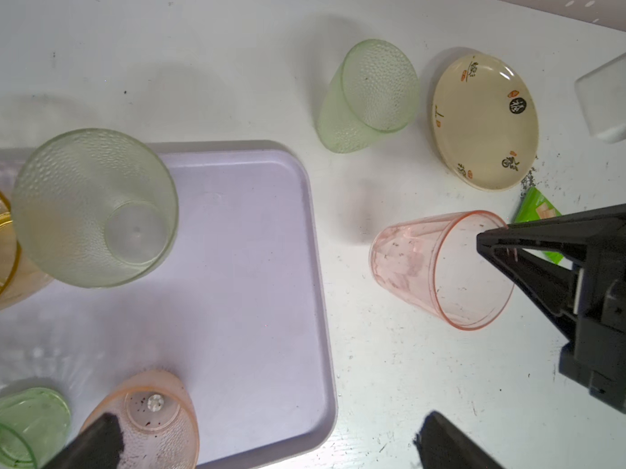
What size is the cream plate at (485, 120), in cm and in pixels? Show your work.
Real size: about 14.9 cm
Opposite edges: (485, 54), (485, 189)
Apparent size = 189 - 54 = 135 px
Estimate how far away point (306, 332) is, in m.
0.300
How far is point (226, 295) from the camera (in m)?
0.284
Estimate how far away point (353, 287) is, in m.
0.318
